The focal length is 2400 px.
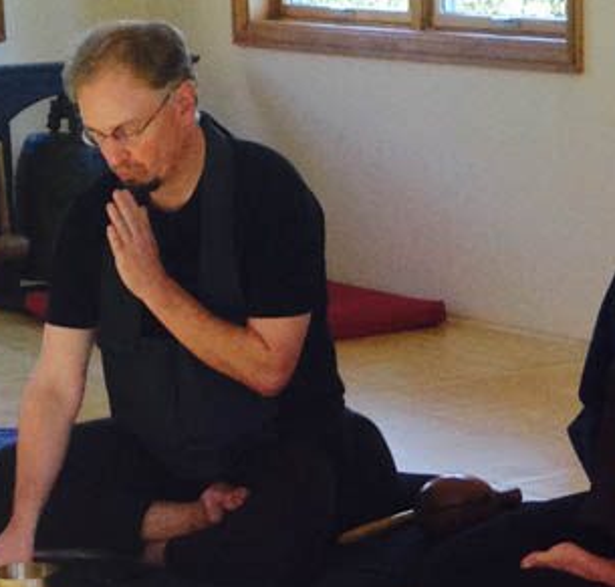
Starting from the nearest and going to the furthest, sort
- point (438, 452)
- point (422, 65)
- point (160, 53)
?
point (160, 53) < point (438, 452) < point (422, 65)

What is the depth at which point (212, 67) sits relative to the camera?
7.46m

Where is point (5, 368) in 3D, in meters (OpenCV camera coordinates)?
(-0.76, 0.19, 6.05)

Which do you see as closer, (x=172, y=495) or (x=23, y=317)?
(x=172, y=495)

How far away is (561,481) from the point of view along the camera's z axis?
4.59 m

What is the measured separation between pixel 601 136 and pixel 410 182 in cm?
84

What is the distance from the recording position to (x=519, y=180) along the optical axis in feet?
20.6

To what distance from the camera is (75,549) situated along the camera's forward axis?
12.7 ft

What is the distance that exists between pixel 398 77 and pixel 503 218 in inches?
22.6

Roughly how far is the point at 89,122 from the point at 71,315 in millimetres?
361

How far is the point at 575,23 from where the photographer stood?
236 inches

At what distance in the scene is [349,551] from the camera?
12.6ft

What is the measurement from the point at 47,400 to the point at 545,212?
2681 millimetres

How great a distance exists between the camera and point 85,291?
377 centimetres

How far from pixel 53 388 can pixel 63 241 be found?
0.78 ft

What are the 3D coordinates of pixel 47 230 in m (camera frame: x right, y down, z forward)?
(-0.74, -0.18, 6.90)

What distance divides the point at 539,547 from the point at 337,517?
0.51 metres

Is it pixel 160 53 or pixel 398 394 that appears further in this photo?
pixel 398 394

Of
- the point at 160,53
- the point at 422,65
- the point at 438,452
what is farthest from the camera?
the point at 422,65

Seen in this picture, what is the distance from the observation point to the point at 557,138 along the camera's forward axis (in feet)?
20.0

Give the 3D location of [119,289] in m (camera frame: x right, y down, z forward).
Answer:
(-0.29, -0.01, 3.76)

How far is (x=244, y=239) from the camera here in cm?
366
